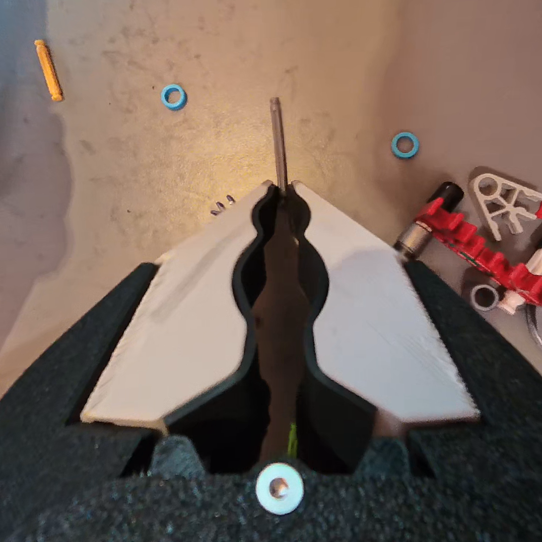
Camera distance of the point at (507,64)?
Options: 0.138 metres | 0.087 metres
0.138 metres
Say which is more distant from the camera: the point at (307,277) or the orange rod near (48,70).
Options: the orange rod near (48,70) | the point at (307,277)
the orange rod near (48,70)
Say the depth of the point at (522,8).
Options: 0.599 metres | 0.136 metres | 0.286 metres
0.136 metres
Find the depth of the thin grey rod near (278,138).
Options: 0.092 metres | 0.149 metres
0.149 metres
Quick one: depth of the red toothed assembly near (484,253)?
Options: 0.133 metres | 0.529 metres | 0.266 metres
0.133 metres
